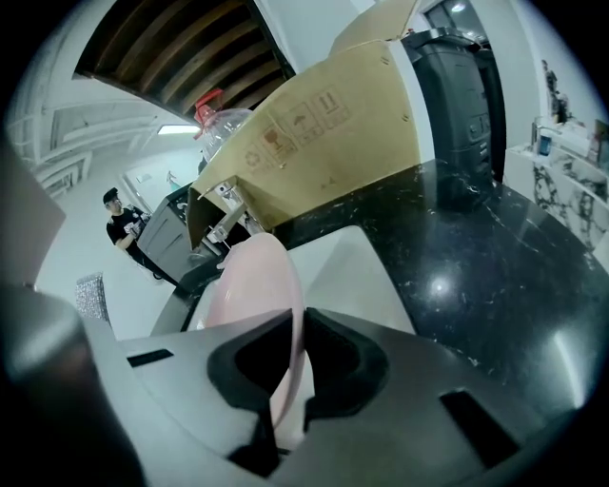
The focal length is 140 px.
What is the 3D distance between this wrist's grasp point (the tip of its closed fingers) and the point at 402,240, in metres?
0.16

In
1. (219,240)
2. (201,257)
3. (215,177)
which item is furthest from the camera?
(201,257)

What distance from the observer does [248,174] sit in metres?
0.29

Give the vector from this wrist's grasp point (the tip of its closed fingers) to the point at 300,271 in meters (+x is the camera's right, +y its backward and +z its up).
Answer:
(-0.003, -0.140, -0.002)

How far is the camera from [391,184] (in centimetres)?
27.7

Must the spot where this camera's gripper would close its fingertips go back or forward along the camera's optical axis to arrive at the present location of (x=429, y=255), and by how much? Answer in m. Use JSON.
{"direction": "forward", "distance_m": 0.030}

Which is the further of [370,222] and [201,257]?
[201,257]

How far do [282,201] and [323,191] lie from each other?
0.10 m

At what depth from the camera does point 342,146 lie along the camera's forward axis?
0.834 ft

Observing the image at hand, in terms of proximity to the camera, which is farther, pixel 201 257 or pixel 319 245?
pixel 201 257

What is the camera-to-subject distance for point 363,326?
0.07 meters

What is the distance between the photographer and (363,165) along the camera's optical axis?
11.18 inches

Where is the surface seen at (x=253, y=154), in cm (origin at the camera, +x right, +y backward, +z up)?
(-10.6, -25.8, 17.4)

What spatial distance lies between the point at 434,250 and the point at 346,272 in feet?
0.38

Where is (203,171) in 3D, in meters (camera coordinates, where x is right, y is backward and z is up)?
(-0.240, -0.276, 0.160)

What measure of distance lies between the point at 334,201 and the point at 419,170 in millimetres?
217

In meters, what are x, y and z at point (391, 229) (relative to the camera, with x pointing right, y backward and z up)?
(0.128, -0.195, 0.015)

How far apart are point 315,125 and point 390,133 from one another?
0.526ft

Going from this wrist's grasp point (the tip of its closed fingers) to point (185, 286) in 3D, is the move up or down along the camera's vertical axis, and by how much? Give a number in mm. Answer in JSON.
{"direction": "down", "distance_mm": 121}

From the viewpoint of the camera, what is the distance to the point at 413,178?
253 millimetres

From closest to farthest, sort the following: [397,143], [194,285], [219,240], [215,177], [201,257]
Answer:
[219,240] → [397,143] → [215,177] → [194,285] → [201,257]

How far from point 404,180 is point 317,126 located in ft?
0.70

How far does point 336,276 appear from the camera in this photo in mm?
202

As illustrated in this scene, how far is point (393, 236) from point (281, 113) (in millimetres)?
279

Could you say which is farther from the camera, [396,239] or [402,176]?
[402,176]

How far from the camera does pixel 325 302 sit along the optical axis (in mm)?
178

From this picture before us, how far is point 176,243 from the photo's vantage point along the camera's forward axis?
55.6 centimetres
